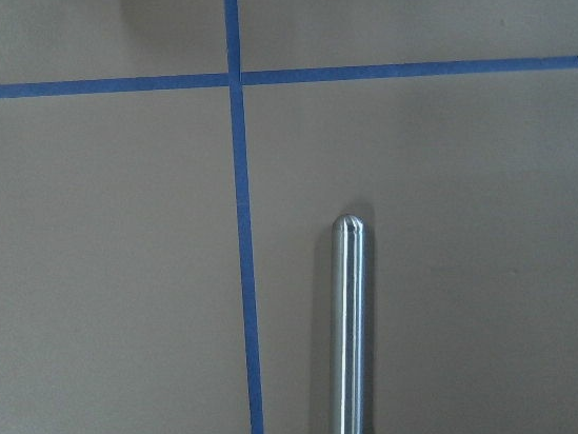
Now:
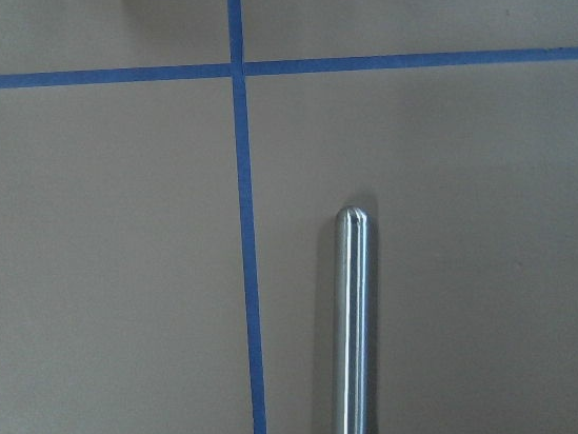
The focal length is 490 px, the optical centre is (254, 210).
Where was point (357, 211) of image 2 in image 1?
[353, 219]
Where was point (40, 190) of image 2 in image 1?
[39, 198]
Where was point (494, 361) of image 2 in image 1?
[490, 368]
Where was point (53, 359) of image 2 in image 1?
[52, 367]
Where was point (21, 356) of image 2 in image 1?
[20, 363]
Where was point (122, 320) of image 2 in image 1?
[121, 328]
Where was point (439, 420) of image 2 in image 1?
[436, 427]
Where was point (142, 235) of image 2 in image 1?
[140, 243]
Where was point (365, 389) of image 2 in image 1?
[362, 396]
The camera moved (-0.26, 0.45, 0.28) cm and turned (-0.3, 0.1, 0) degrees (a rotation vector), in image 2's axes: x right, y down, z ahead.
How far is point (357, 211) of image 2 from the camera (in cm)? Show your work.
In image 1: (353, 219)
Lens distortion: small
With the camera's turn undone = (353, 219) rotated by (0.3, -0.1, 0) degrees = (352, 216)
Shift in x = 352 − 357 = -5 px, too small to triangulate
Depth by eye ≈ 36.4 cm
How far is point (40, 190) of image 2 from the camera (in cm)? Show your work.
In image 1: (39, 198)
Lens distortion: small
With the camera's turn undone = (39, 198) rotated by (0.3, -0.1, 0) degrees = (38, 195)
Shift in y = 195 − 190 = 5 px, too small to triangulate
Depth by eye ≈ 35.9 cm
